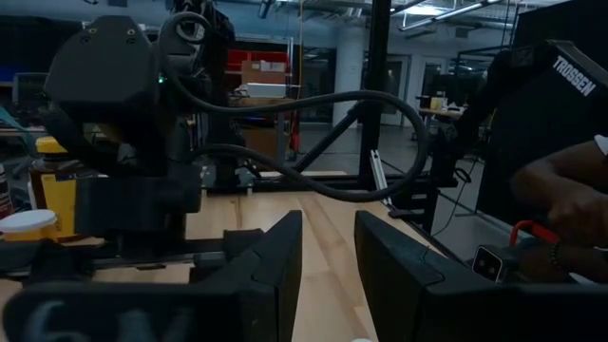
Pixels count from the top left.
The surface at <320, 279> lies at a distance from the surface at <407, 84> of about 497.9 cm.
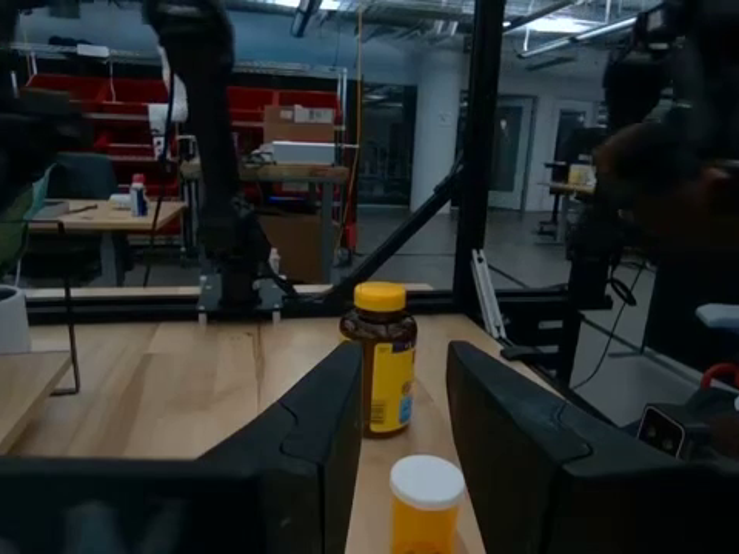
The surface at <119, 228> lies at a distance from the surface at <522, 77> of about 410.3 cm.
